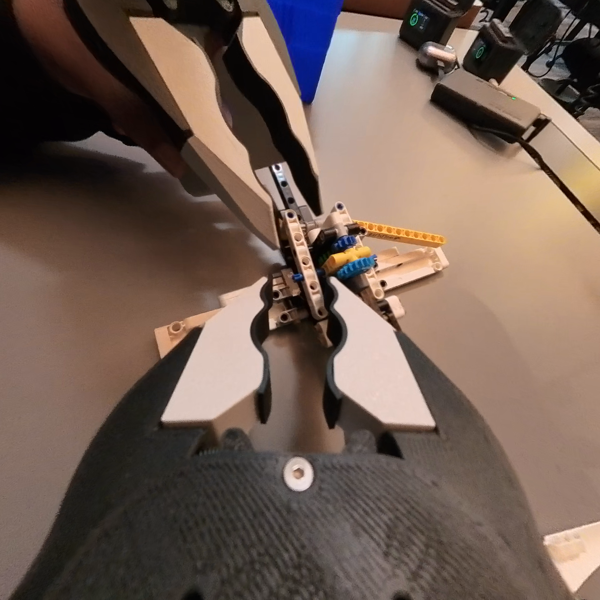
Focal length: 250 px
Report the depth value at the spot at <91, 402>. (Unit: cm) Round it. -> 14cm
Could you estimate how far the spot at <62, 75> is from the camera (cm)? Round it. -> 13cm
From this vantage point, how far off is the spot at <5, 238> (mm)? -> 168mm
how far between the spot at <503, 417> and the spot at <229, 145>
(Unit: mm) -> 244mm
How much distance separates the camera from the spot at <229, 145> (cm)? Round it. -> 12cm
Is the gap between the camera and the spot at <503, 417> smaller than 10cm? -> no
